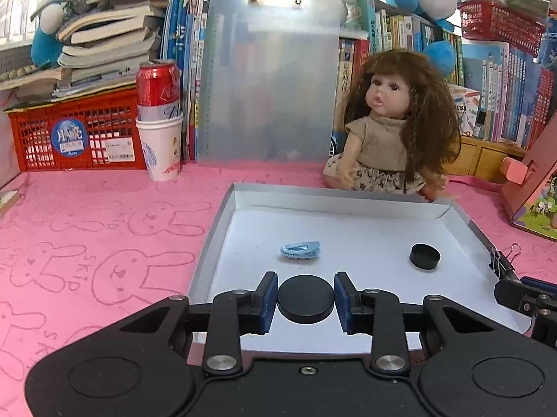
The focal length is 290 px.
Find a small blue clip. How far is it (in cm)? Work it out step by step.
Position in the image: (300, 251)
Endpoints: (281, 253), (320, 249)
Size in pixels = sqrt((320 - 281)^2 + (253 - 249)^2) = 39 px
Real size: about 3.7 cm
Depth = focal length * real size / size in pixels = 290 * 3.7 / 39 = 27.5 cm
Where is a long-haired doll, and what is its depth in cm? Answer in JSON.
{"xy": [390, 132], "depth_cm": 40.2}
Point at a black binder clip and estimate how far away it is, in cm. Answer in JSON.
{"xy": [503, 265], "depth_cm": 25.3}
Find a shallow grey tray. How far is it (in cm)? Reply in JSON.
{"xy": [211, 236], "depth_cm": 25.3}
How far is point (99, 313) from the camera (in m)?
0.187
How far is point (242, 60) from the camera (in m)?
0.422
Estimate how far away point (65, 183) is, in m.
0.371
